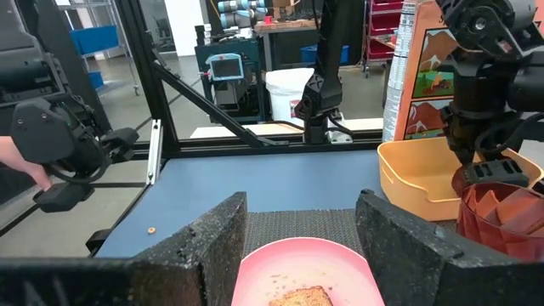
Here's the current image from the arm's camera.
Operator: Find the real distance, not the image one, between the spot at pixel [301, 29] and the spot at pixel [42, 255].
1. 46.8 inches
2. 99.2 inches
Robot: 2. 99.2 inches
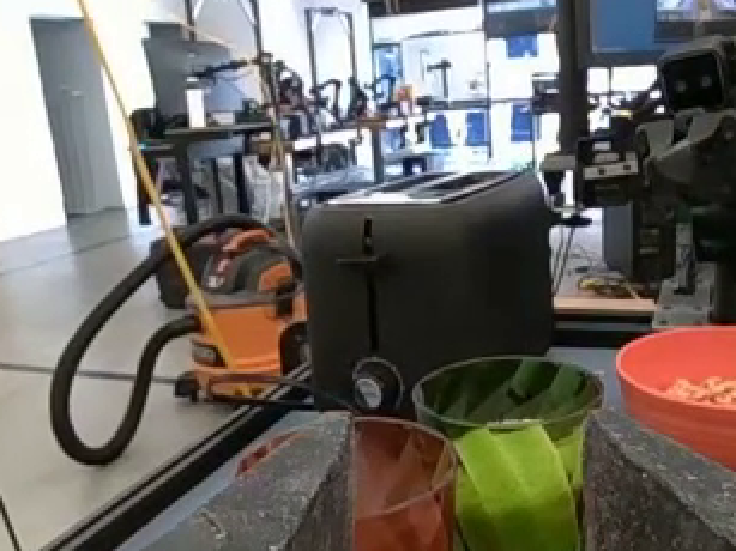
Operator: Find the real distance, not the image one, between the spot at pixel [610, 92] and the spot at pixel [44, 142].
1. 442.8 inches
2. 226.1 inches
3. 115.4 inches
Robot: 2. 226.1 inches
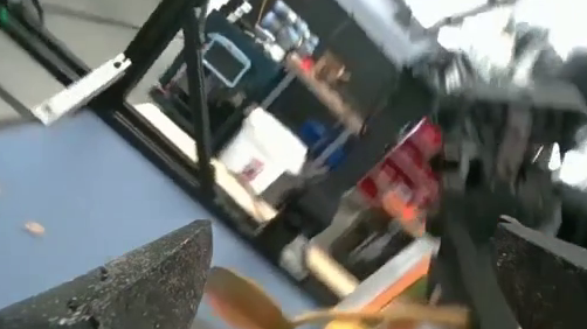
Operator: Find the real distance, not the image one, between the spot at pixel [242, 85] and the spot at pixel [526, 257].
1. 104.6 inches
2. 69.9 inches
Robot: 1. 104.6 inches
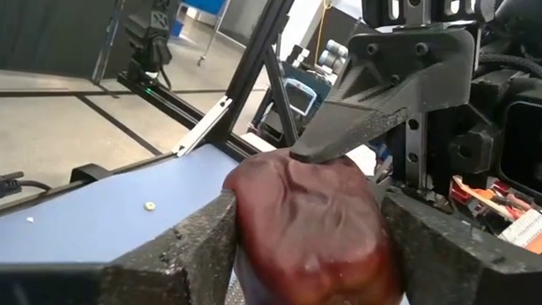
Operator: Find the real distance, not the image one, between the spot at pixel [122, 222] and the spot at pixel [417, 249].
1. 19.4 inches
2. 13.6 inches
3. 9.5 inches
4. 27.6 inches
Robot: 2. 13.6 inches
